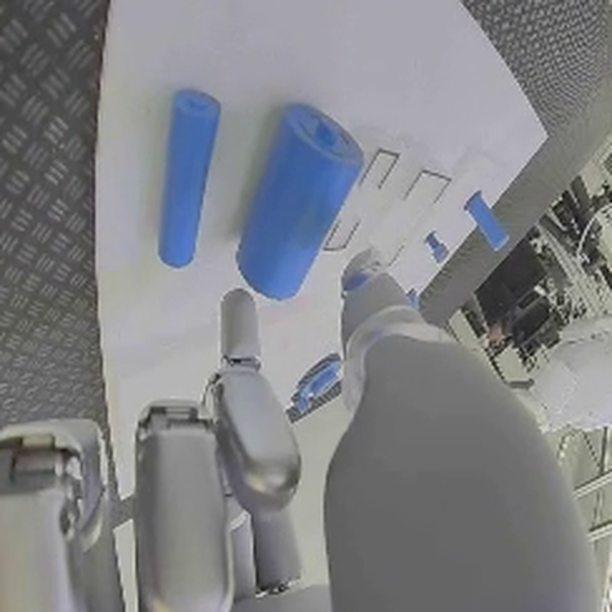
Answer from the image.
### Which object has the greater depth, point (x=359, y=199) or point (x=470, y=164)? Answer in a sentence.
Point (x=470, y=164) is more distant.

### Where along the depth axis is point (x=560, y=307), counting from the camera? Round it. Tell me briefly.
148 cm, roughly.

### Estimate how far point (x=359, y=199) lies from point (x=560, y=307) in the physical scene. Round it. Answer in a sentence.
It comes to 184 cm.

